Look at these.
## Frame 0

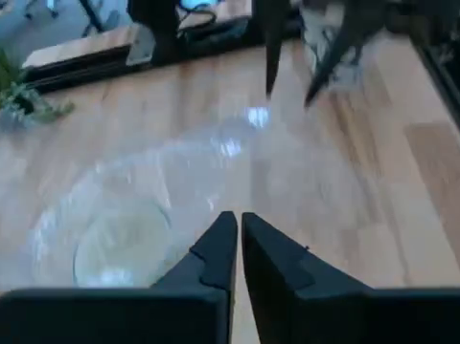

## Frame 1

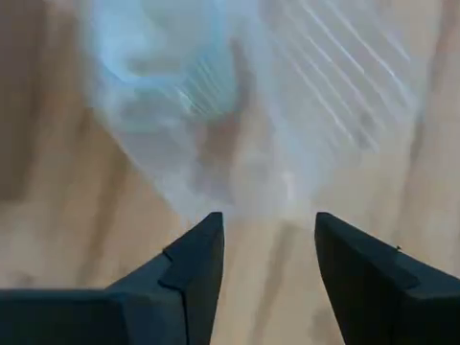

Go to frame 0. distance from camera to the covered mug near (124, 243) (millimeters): 362
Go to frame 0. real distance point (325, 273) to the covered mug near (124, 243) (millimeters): 337
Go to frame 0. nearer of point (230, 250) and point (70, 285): point (230, 250)
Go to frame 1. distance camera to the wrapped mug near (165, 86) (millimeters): 318
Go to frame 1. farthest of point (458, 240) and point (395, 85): point (395, 85)
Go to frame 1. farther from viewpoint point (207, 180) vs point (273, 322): point (207, 180)
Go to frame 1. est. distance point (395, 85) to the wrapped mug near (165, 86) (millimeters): 215
